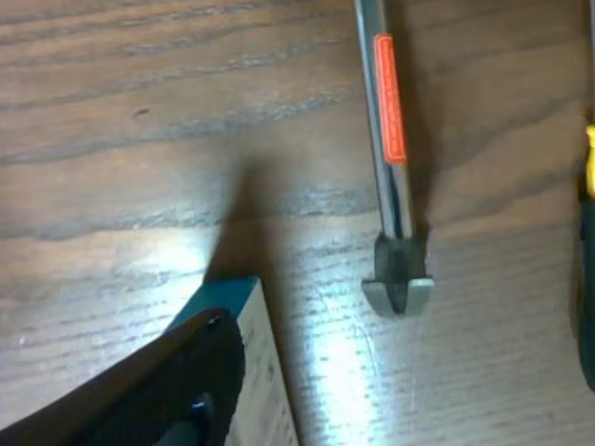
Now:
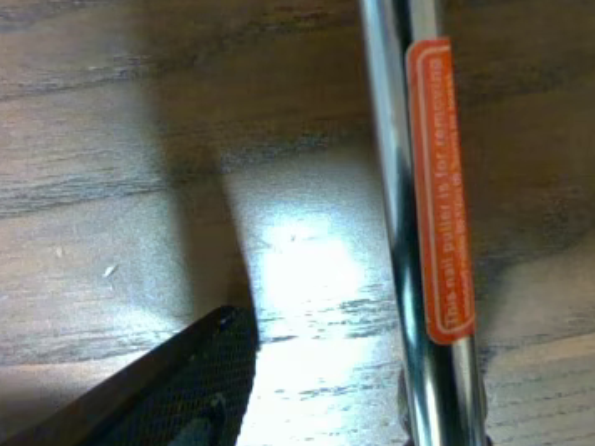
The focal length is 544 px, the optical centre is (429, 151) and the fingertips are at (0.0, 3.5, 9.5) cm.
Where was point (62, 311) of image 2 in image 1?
[198, 194]
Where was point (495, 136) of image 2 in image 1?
[424, 97]
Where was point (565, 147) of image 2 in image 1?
[461, 103]
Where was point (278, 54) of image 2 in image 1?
[318, 55]
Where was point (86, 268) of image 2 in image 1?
[213, 169]
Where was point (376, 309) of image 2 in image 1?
[363, 197]
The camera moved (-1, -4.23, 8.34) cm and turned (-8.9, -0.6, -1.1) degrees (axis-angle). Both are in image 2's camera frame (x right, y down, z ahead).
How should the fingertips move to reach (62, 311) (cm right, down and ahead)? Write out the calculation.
Same point in image 1: (198, 194)
Lens distortion: small
Corrected for the turn = (198, 194) rotated by (8.9, 0.6, 1.1) degrees = (205, 105)
Shift in y = 105 − 311 = -206 px
Pixels from centre = 105 − 151 = -46 px
Depth = (focal length × move down − pixels from centre × move ahead) / shift = (544 × (-4.23) − (-46) × 8.34) / (-206) = (-2301.12 − (-383.64)) / (-206) = -1917.48 / (-206) = 9.3 cm
Right of the camera = (x − centre x) × depth / focal length = (62 − 429) × 9.3 / 544 = -6.3 cm
Down from the camera = (y − centre y) × depth / focal length = (311 − 151) × 9.3 / 544 = 2.7 cm
Offset = (right, down, depth) − fingertips = (-6.3, 2.7, 9.3) − (0.0, 3.5, 9.5) = (-6.3, -0.8, -0.2) cm
Between the fingers? no
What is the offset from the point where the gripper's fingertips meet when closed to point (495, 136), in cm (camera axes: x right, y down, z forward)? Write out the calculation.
Same point in image 1: (424, 97)
Lens distortion: small
Corrected for the turn = (424, 97) rotated by (8.9, 0.6, 1.1) degrees = (432, 10)
Shift in y = 10 − 136 = -126 px
Pixels from centre = 10 − 151 = -141 px
Depth = (focal length × move down − pixels from centre × move ahead) / shift = (544 × (-4.23) − (-141) × 8.34) / (-126) = (-2301.12 − (-1175.94)) / (-126) = -1125.18 / (-126) = 8.9 cm
Right of the camera = (x − centre x) × depth / focal length = (495 − 429) × 8.9 / 544 = 1.1 cm
Down from the camera = (y − centre y) × depth / focal length = (136 − 151) × 8.9 / 544 = -0.2 cm
Offset = (right, down, depth) − fingertips = (1.1, -0.2, 8.9) − (0.0, 3.5, 9.5) = (1.1, -3.7, -0.6) cm
Between the fingers? no
